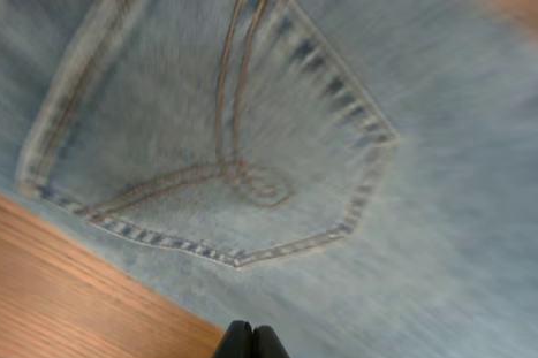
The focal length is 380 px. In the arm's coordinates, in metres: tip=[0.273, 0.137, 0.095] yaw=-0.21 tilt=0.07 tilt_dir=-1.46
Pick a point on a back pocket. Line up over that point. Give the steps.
Back pocket: at (218, 161)
Where the gripper would land: (247, 167)
Gap right in the image ≈ -0.015 m
Gap up in the image ≈ 0.003 m
Image right, in the arm's axes = (cos(yaw), sin(yaw)) = (cos(-0.21), sin(-0.21)) = (0.978, -0.208)
Image up, in the arm's axes = (-sin(yaw), cos(yaw)) = (0.208, 0.978)
Move = gap right × image right + gap up × image up = -0.015 × (0.978, -0.208) + 0.003 × (0.208, 0.978) = (-0.014, 0.006) m
New position = tip + move = (0.273, 0.137) + (-0.014, 0.006) = (0.259, 0.143) m
Length of the move = √((-0.014)² + 0.006²) = 0.015 m
Lined up before moving (within 0.02 m)? 0.015 < 0.02, so yes
